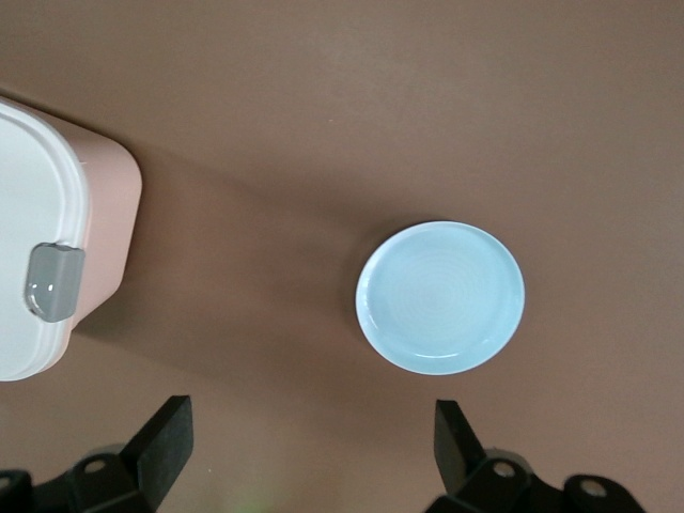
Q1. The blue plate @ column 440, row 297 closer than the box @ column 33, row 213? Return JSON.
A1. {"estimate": false}

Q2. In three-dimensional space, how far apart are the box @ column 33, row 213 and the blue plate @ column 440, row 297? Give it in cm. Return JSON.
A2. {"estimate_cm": 39.0}

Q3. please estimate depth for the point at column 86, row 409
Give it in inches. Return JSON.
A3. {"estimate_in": 21.9}

